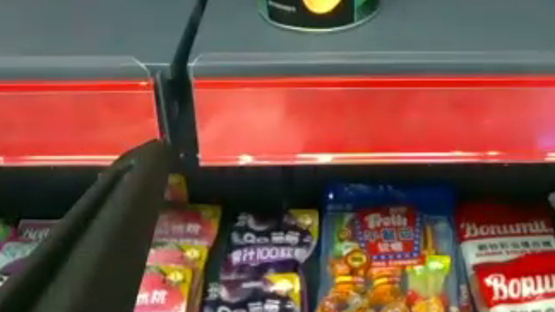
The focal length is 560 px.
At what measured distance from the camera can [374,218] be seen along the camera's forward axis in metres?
0.650

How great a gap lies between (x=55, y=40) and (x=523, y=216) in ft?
1.854

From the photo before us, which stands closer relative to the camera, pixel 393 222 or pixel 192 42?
pixel 192 42

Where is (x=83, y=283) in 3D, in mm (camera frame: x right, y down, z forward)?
(-30, 20, 90)

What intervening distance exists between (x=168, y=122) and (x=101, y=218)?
170 mm

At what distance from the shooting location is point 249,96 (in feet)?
0.838

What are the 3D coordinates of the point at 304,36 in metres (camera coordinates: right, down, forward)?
(0.013, -0.056, 0.273)

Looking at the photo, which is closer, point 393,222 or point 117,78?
point 117,78

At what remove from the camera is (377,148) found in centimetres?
25.4

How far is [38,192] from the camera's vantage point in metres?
0.775

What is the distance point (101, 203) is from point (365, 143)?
165 mm

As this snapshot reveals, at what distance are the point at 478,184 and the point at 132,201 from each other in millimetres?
649

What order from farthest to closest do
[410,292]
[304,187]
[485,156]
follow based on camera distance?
[304,187] → [410,292] → [485,156]

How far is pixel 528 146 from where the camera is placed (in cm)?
24.5

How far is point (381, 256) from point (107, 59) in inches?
16.65

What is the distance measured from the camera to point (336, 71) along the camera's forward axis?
0.828 ft

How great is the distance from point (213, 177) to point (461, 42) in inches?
19.86

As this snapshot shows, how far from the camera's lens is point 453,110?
9.68 inches

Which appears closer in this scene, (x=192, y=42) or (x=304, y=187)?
(x=192, y=42)

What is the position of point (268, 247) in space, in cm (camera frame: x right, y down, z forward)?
(-1.1, 10.9, 66.2)

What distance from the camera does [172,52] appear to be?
0.273 metres

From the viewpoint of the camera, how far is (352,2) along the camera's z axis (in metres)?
0.269

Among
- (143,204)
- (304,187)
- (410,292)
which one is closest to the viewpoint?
(143,204)
